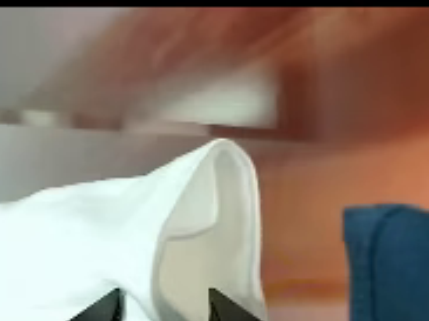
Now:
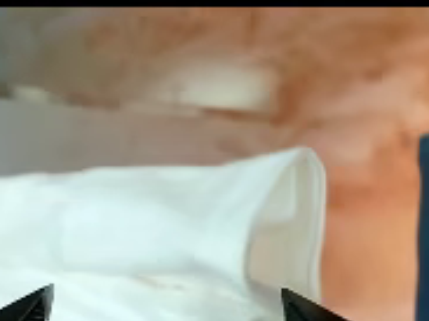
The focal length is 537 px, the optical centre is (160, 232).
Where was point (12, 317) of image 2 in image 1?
on the gripper
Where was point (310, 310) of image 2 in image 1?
on the gripper
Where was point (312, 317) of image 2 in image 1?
on the gripper
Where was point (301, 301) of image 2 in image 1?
on the gripper
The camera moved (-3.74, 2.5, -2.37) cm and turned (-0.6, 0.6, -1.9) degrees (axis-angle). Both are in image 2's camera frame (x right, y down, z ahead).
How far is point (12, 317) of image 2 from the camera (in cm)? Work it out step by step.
Same point in image 1: it moves with the camera, so can't triangulate
Estimated depth ≈ 17.8 cm
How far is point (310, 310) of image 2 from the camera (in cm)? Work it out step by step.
Same point in image 1: it moves with the camera, so can't triangulate
Estimated depth ≈ 16.8 cm
